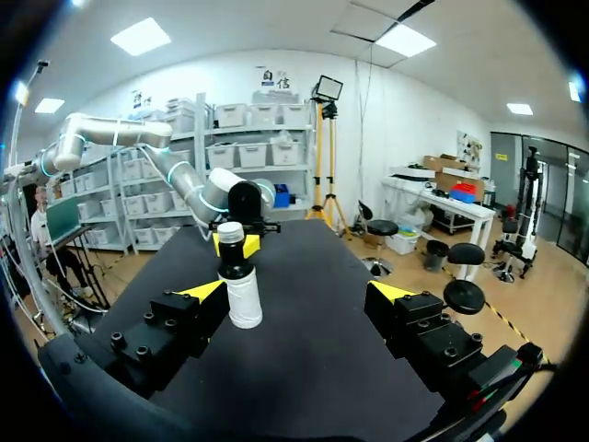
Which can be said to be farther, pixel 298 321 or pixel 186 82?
pixel 186 82

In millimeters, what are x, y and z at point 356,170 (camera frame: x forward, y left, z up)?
(2521, -788, 635)

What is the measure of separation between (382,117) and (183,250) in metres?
2.83

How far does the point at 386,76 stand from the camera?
213.9 centimetres

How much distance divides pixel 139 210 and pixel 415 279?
9.848 ft

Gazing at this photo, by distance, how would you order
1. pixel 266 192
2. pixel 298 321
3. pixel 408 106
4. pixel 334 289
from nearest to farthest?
pixel 298 321, pixel 334 289, pixel 266 192, pixel 408 106

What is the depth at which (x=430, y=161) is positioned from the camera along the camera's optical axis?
239.9cm

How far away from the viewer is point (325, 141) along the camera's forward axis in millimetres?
2312

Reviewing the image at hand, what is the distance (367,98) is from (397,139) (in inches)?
29.77

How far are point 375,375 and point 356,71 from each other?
304.5cm

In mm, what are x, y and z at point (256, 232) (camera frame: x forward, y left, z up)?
(354, 79, -28)

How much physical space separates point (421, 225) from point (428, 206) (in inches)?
21.48

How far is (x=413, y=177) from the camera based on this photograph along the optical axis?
1.93 metres

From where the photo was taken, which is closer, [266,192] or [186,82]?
[266,192]

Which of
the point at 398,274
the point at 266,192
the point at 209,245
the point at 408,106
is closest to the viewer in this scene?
the point at 266,192

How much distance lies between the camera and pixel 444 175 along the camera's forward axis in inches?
90.42

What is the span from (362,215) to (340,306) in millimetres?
1340

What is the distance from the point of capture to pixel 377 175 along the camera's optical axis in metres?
2.60

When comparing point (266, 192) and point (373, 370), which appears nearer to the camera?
point (373, 370)

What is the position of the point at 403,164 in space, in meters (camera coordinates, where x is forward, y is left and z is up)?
(2.608, -1.615, 0.817)

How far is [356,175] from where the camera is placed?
2.54 m

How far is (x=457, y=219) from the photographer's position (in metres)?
2.34

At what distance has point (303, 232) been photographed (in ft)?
2.54
